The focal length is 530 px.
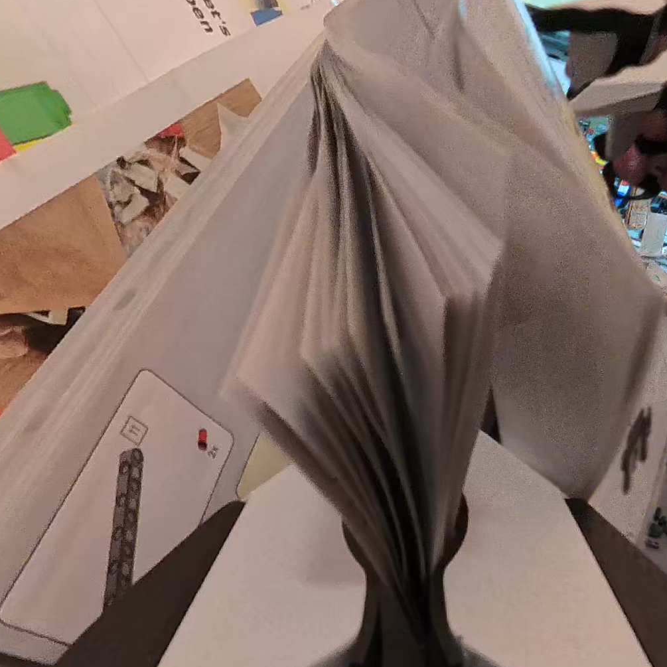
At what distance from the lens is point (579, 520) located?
0.080 metres

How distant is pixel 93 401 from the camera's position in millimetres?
114

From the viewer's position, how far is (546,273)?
0.295ft

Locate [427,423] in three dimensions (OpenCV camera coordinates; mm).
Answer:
(13, 12, 68)

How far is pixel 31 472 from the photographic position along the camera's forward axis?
10.4 cm

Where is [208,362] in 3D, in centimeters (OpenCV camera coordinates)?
(-2.8, 0.9, 13.3)

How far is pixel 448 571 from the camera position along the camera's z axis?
72mm

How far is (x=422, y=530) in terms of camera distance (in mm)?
73

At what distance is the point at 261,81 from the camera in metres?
0.183

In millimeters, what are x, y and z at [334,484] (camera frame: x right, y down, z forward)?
(0, 21, 70)

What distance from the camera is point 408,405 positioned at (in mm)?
69

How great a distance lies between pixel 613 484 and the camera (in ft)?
0.416
